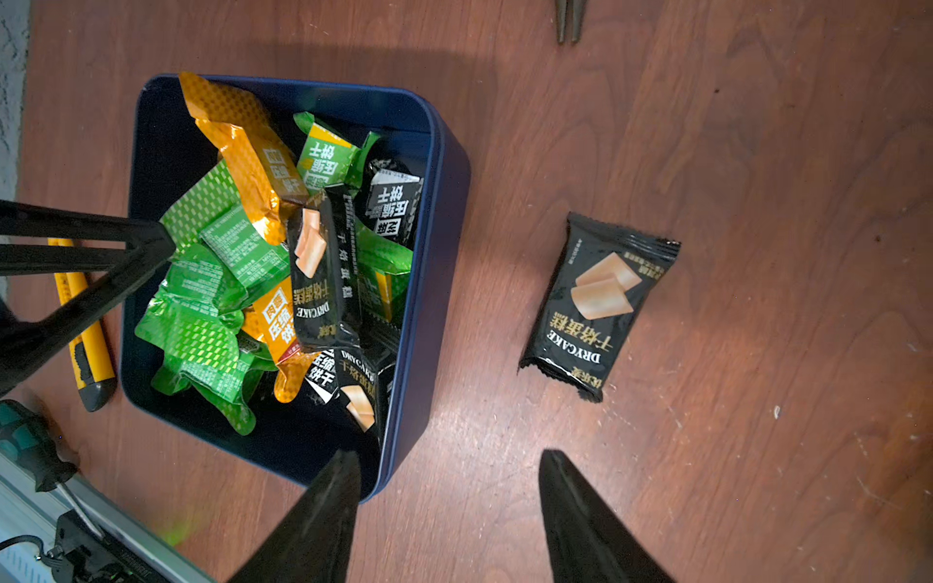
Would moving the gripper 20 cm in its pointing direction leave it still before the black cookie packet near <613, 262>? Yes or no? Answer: No
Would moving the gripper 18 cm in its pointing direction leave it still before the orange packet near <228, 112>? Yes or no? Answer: No
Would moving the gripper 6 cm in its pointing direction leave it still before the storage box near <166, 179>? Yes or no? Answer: Yes
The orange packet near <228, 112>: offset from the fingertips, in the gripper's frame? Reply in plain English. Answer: In the gripper frame, the offset from the fingertips to the orange packet near <228, 112> is 4.7 in to the left, 3.5 in up and 5.0 in forward.
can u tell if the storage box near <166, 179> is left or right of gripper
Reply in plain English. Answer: Compared with the jaws, the storage box near <166, 179> is off to the left.
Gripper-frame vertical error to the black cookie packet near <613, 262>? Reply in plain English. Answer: The TCP, moving up or down in the gripper's frame to center on the black cookie packet near <613, 262>, needs to go 1.0 in up.
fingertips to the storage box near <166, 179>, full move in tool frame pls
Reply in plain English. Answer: In the end effector's own frame, reaching the storage box near <166, 179> takes a move of 7.2 in to the left, 2.1 in up and 5.9 in forward.
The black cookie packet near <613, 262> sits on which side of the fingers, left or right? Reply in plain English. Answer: For alignment with the black cookie packet near <613, 262>, the direction of travel is right.
